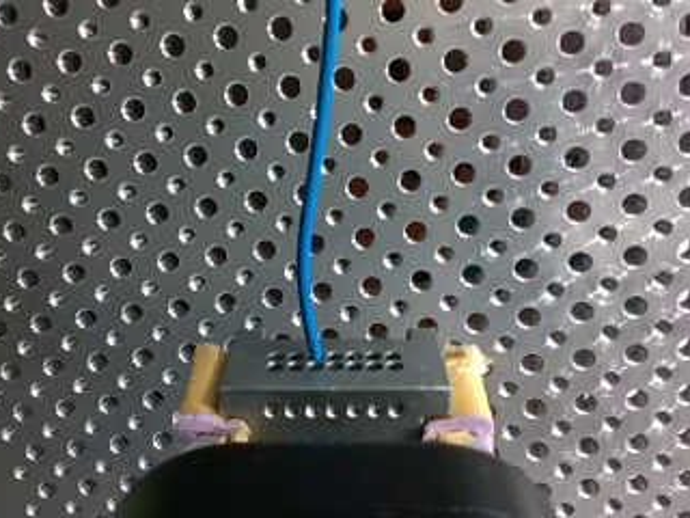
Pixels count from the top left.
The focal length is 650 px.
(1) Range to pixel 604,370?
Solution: About 25 cm from the camera.
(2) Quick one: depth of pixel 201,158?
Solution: It's about 25 cm away.
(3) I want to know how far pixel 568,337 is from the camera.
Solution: The camera is 25 cm from pixel 568,337.
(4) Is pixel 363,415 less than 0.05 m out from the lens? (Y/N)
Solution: N
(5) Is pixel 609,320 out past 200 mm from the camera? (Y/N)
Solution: Y
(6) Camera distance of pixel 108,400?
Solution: About 28 cm from the camera.
